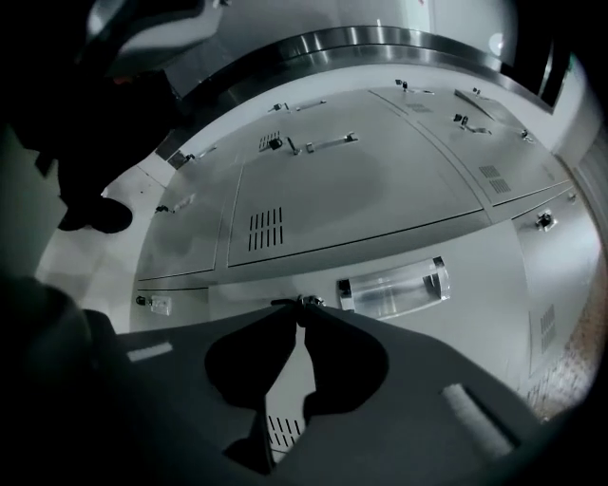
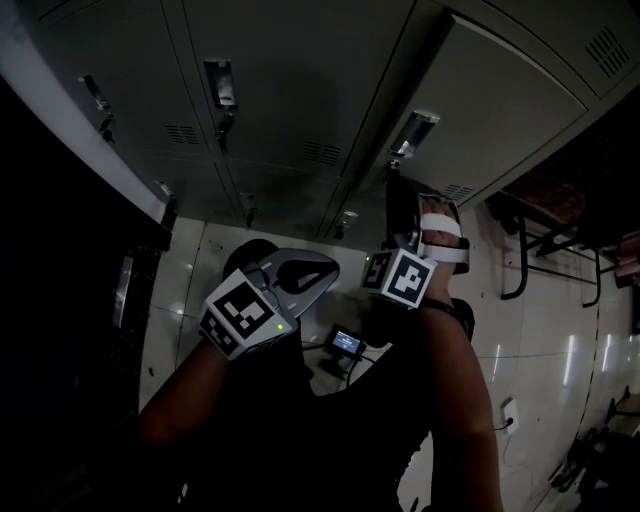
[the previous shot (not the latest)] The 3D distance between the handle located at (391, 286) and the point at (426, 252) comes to 65 mm.
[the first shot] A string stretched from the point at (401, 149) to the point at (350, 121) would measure 154 mm.
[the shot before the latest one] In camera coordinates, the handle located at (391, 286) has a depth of 156 mm.
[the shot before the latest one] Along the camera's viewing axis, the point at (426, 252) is 154 mm out.
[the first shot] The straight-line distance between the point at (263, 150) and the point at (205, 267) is 305 mm.
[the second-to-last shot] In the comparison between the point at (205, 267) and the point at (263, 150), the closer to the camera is the point at (205, 267).
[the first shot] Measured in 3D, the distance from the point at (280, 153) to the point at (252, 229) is 194 mm.
